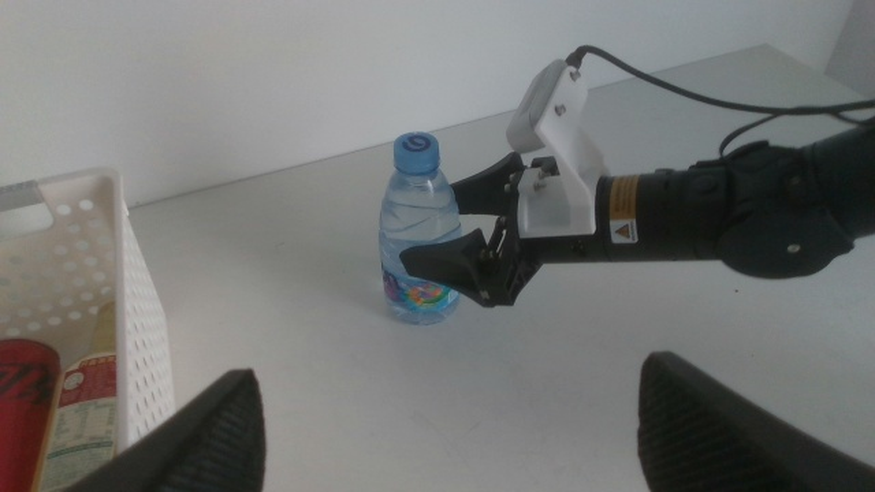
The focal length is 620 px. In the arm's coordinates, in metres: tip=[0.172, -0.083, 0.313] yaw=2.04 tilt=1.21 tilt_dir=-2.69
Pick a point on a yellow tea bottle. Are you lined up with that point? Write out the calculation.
Yellow tea bottle: at (90, 398)
Going straight down, the gripper lands: below the picture
Error right in the picture: about -0.206 m
Error up in the picture: about 0.151 m
Picture right, in the arm's axes = (cos(yaw), sin(yaw)) = (cos(2.04), sin(2.04)) = (-0.452, 0.892)
Picture up, in the arm's axes = (-sin(yaw), cos(yaw)) = (-0.892, -0.452)
Move = error right * picture right + error up * picture up = -0.206 * (-0.452, 0.892) + 0.151 * (-0.892, -0.452) = (-0.042, -0.252) m
Goal = tip + move = (0.172, -0.083) + (-0.042, -0.252) = (0.130, -0.335) m
Distance to move = sqrt((-0.042)^2 + (-0.252)^2) = 0.255 m
Lined up (within 0.02 m)? 0.255 >= 0.02, so no
